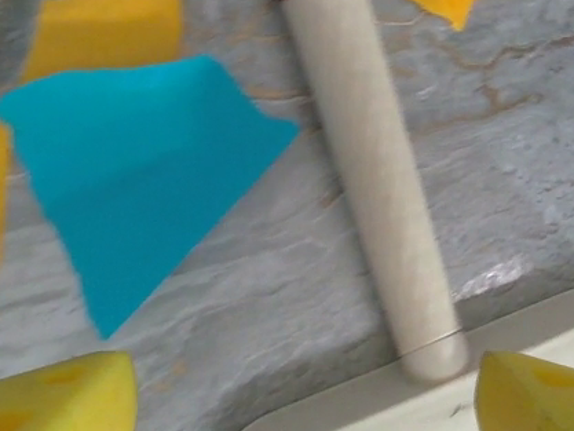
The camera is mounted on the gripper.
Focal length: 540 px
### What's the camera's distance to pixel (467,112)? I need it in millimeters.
168 mm

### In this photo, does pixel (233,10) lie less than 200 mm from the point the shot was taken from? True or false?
True

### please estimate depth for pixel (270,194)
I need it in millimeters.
163 mm

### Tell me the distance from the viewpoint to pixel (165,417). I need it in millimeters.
167 mm

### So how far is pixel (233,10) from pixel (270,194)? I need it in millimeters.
55 mm

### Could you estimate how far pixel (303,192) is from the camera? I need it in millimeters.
164 mm

